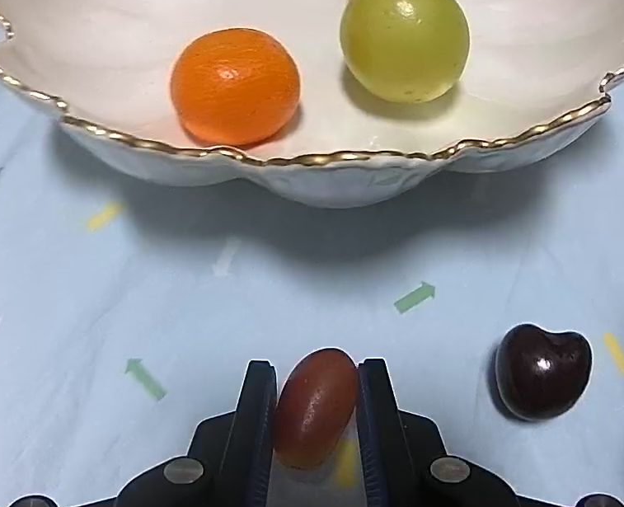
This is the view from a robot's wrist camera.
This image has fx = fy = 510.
How far away does pixel x=233, y=194 sit from the point where this was shot? 7.2 inches
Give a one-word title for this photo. Fruit
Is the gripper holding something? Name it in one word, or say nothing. Grape
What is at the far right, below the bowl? a dark cherry
